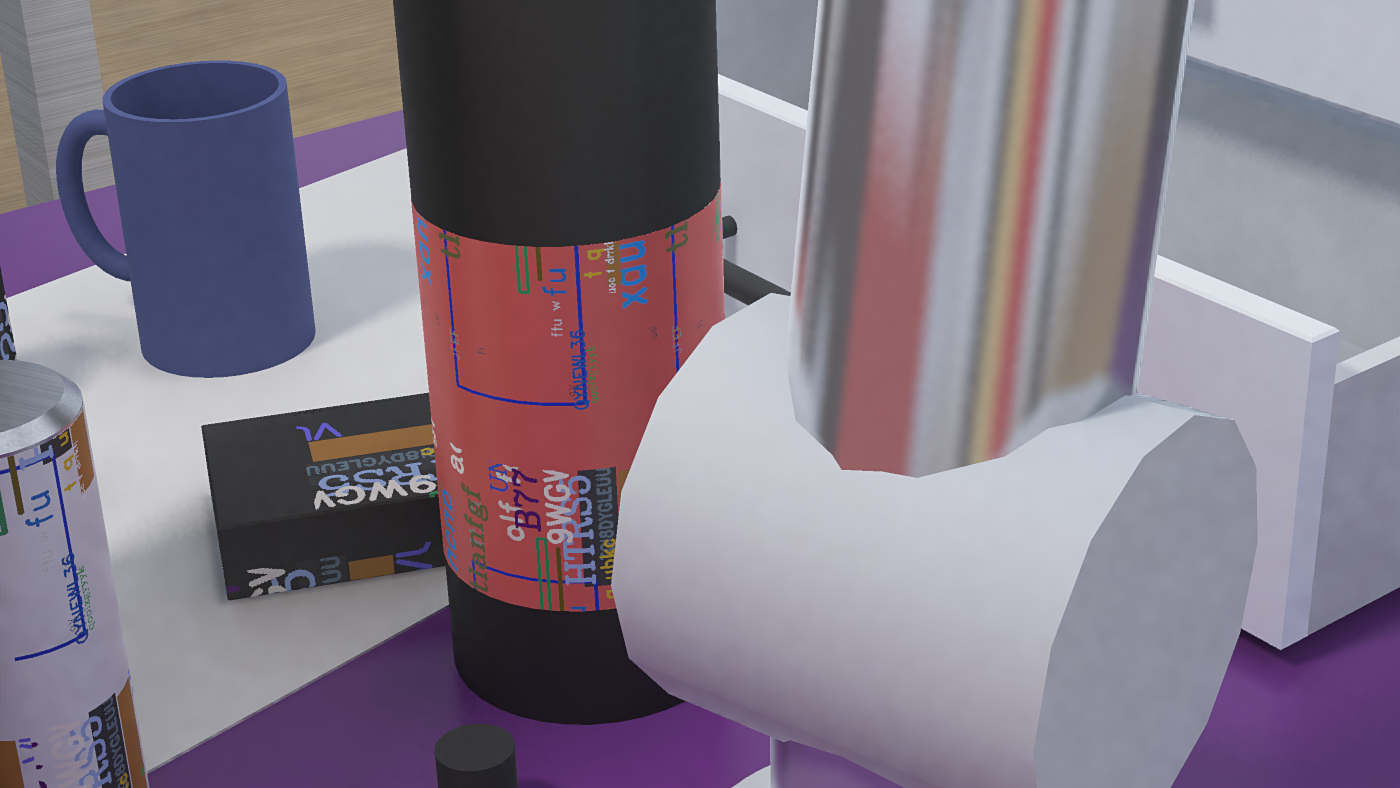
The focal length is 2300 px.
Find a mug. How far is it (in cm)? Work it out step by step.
Location: (201, 215)
Edge pixels: (164, 66), (200, 377)
Apparent span = √((200 - 164)² + (377 - 66)²) = 313 px
Actual span ≈ 12.4 cm
Distance = focal length × actual span / apparent span = 2300 × 12.4 / 313 = 91.1 cm
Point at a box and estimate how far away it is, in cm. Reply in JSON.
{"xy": [325, 495], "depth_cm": 75.7}
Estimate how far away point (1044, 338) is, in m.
0.47
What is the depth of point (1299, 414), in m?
0.66
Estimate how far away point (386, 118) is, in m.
1.16
